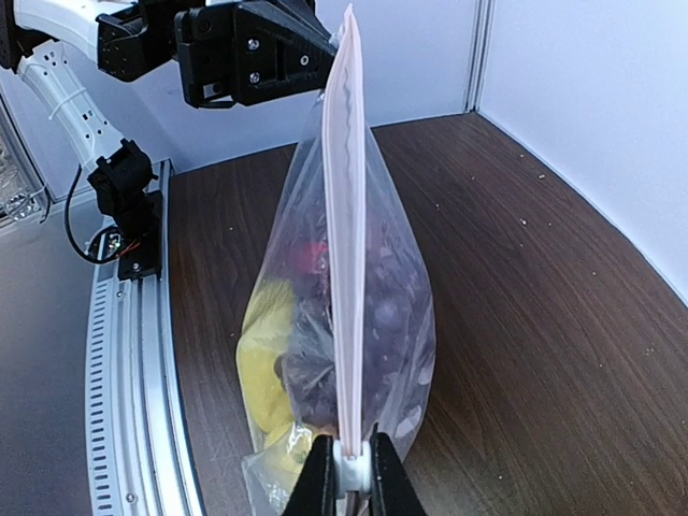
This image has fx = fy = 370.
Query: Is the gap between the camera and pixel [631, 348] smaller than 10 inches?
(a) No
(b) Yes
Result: (a)
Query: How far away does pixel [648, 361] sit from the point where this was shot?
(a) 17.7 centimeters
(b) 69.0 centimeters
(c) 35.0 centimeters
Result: (c)
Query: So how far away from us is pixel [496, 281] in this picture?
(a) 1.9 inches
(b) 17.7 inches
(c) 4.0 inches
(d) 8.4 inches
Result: (b)
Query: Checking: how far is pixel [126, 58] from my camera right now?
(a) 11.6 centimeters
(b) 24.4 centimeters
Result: (b)
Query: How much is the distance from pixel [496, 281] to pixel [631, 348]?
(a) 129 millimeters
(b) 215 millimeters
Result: (b)
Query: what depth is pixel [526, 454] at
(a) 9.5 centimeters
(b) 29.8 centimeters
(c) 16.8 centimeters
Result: (b)
